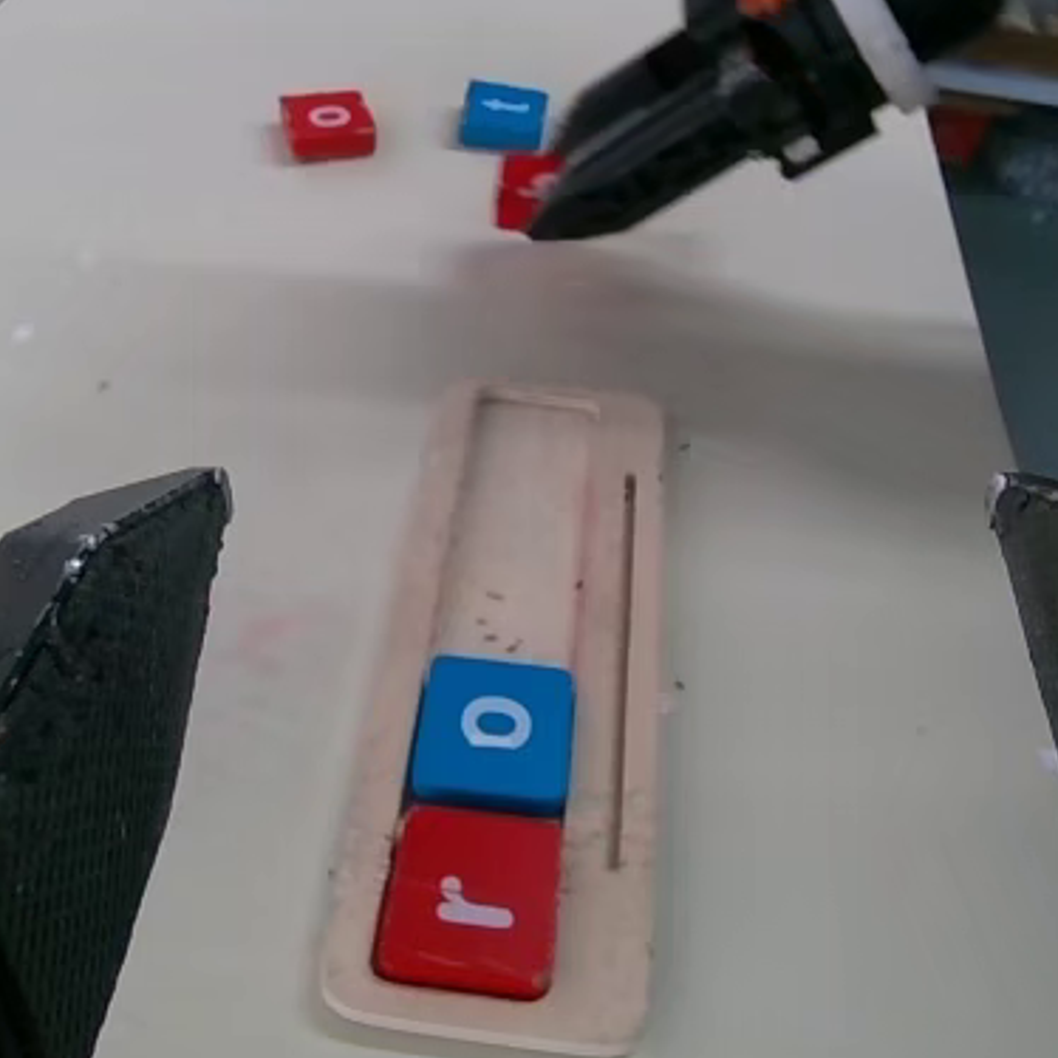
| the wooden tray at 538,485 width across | 6 cm |
